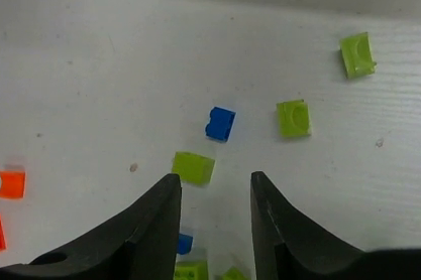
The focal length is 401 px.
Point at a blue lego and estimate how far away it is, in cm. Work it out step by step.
Location: (219, 124)
Edges: (214, 140), (224, 107)
Size in pixels = √((224 - 214)² + (140 - 107)²) = 34 px
Actual size ≈ 1.7 cm
Distance from the camera = focal length · actual size / size in pixels = 401 · 1.7 / 34 = 20.0 cm
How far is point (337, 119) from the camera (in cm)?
19.1
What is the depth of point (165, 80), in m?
0.221
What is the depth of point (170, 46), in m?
0.222
